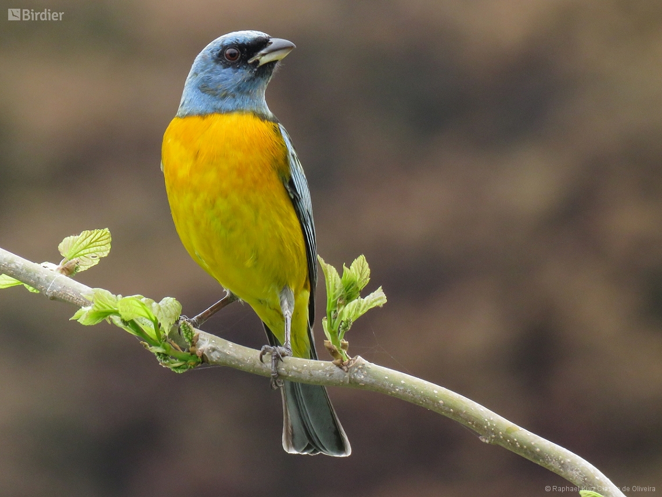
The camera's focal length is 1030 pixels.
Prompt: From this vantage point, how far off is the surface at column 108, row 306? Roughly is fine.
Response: 12 in

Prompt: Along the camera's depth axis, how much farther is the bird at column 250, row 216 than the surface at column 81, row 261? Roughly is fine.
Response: 2 in

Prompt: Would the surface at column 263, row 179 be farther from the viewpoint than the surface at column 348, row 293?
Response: yes

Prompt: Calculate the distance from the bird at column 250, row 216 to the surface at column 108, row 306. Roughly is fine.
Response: 4 in

